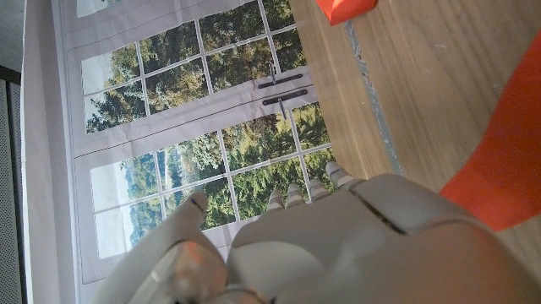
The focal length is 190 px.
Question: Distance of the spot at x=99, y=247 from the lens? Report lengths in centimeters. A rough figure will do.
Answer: 51 centimeters

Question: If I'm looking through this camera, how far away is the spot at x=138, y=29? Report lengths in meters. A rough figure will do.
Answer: 0.59 meters

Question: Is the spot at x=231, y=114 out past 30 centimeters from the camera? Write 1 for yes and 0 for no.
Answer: 1

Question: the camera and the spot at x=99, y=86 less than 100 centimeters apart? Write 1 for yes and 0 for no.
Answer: 1

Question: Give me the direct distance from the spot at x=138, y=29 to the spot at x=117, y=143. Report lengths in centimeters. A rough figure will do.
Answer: 34 centimeters

